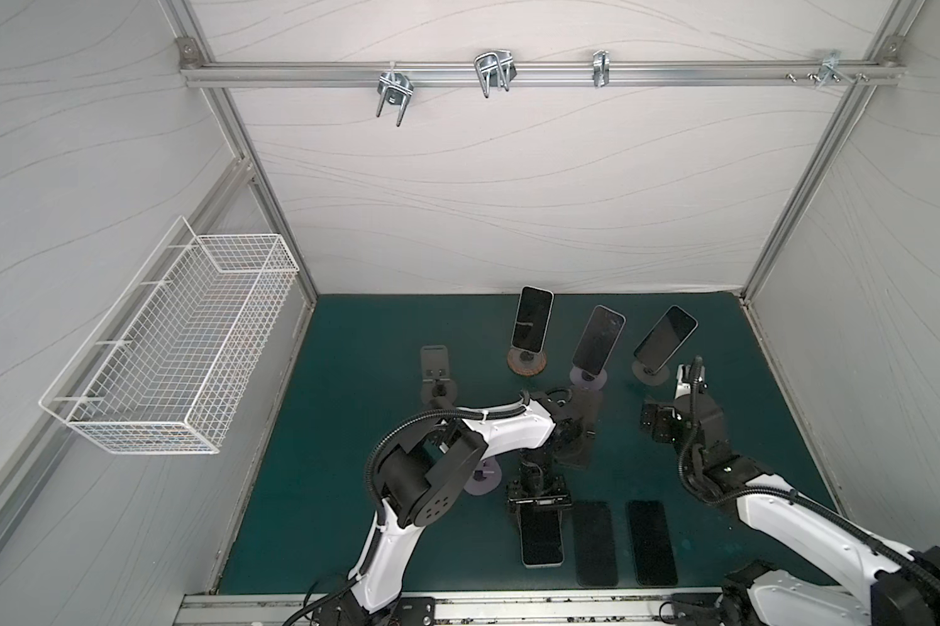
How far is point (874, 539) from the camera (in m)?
0.470
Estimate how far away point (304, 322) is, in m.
1.238
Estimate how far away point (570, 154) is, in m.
0.964
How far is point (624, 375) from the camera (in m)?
1.077
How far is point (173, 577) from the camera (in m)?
0.749
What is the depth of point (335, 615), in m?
0.754
